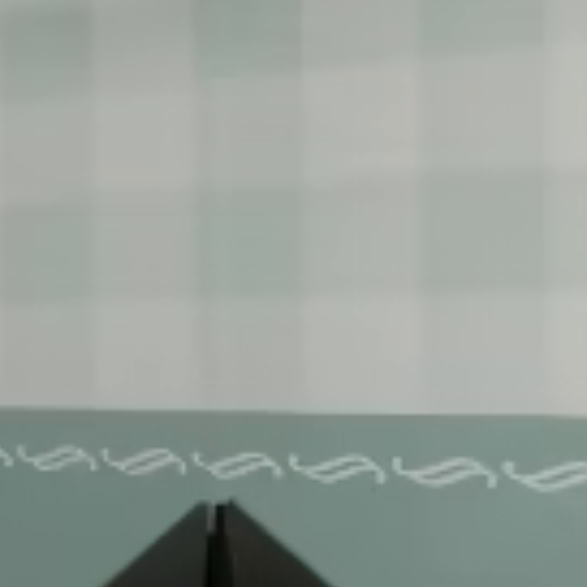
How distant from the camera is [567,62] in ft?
1.125

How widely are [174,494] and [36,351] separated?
0.081 metres

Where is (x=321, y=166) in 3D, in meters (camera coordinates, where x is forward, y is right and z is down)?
(0.363, 0.010, -0.046)

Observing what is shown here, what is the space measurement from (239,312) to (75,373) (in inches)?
2.85

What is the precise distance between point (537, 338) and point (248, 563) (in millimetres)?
202

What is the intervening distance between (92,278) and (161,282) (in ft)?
0.098

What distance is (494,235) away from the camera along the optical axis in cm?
34.5

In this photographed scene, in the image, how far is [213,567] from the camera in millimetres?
172

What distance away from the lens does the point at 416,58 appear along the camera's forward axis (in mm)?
356

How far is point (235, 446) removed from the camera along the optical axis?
36.5 cm

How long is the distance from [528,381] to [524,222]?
5.4 centimetres

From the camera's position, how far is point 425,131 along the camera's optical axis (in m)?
0.354

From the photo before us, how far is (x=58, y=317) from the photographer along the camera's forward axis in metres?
0.389

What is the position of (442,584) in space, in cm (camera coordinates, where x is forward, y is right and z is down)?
(34.4, 5.1, 10.1)

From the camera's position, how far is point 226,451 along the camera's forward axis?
1.202ft

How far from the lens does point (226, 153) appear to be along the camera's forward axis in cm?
37.3

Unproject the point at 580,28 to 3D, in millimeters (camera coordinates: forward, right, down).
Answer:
(343, 94, -88)

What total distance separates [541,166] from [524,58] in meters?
0.038
